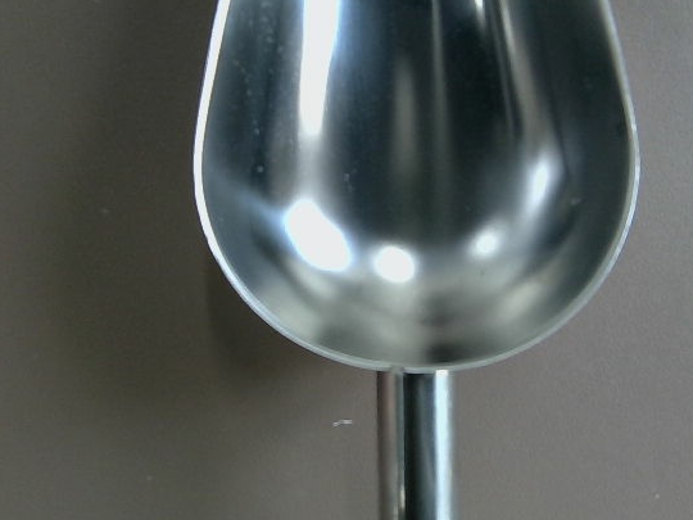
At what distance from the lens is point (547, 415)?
6.79 inches

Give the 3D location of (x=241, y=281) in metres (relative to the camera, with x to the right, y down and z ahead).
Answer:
(-0.024, 0.005, 0.139)

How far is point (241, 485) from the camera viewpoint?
0.174 metres

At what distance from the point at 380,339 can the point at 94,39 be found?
117mm

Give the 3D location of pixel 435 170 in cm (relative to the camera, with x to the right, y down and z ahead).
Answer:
(2.3, -2.3, 15.2)

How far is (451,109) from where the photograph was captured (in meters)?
0.153

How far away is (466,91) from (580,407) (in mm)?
97

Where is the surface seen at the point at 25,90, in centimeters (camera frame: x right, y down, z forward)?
(-9.0, -4.8, 17.0)

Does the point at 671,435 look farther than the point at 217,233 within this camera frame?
Yes

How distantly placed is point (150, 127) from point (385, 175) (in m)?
0.070

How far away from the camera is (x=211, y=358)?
0.172 meters

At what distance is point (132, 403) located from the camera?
0.173m

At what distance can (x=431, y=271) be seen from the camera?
14.9 centimetres

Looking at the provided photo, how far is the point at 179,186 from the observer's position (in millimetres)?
171

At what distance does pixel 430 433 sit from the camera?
116mm

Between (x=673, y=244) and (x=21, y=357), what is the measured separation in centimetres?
19.1

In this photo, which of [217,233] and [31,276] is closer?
[217,233]

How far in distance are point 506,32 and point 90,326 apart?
0.140 metres

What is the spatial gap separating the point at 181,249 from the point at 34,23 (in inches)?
2.96

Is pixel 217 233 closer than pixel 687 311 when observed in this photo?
Yes

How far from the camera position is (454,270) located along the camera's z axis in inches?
5.86
